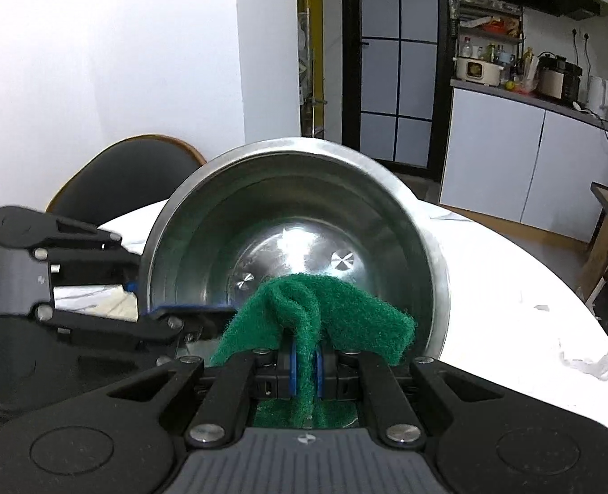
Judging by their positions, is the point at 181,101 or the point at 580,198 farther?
the point at 580,198

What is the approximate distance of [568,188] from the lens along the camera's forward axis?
134.9 centimetres

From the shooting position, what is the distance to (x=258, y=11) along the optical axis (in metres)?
0.528

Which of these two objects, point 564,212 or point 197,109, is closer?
point 197,109

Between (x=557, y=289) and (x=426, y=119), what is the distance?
2.146 metres

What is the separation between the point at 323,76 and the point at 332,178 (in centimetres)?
227.1

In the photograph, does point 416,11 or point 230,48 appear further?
point 416,11

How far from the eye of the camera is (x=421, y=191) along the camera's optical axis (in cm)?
209.4

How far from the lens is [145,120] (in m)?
0.676

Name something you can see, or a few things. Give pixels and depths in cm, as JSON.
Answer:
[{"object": "table", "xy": [512, 285], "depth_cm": 23.0}, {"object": "bowl", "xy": [297, 223], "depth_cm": 18.5}]

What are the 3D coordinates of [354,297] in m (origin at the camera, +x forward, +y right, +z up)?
(0.121, 0.019, -0.019)

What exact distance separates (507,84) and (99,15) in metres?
1.807

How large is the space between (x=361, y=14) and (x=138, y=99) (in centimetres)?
187.4

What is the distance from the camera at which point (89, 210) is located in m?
0.654

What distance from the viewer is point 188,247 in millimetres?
180

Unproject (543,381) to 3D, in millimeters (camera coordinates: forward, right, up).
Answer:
(155, 150, -82)

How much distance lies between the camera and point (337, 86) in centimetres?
212.9

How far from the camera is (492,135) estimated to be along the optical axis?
56.63 inches
